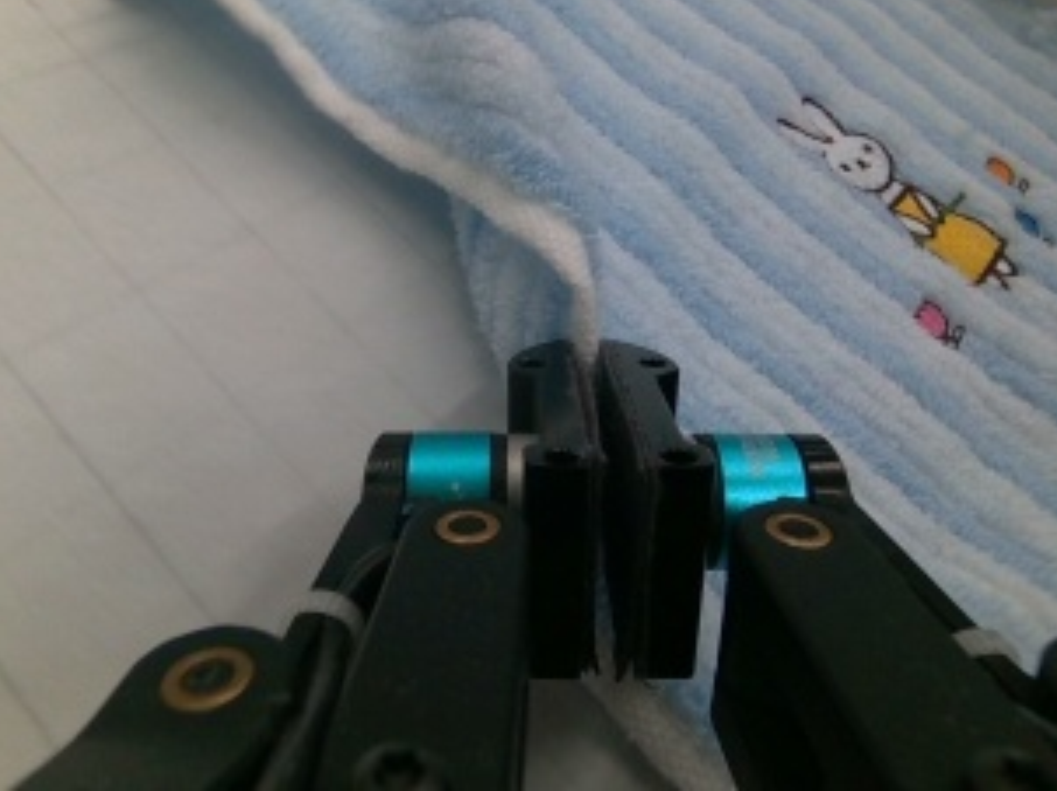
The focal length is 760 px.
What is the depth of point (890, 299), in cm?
13.4
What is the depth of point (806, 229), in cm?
14.9
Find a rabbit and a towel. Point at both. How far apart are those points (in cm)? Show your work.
Rabbit: at (960, 239), depth ≈ 14.9 cm
Towel: at (806, 169), depth ≈ 15.7 cm
Gap across the image ≈ 3.2 cm
Depth gap = 15.7 - 14.9 = 0.8 cm
Straight-line distance = √(gap across the image² + depth gap²) = √(3.2² + 0.8²) = 3.3 cm
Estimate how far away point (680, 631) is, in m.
0.079
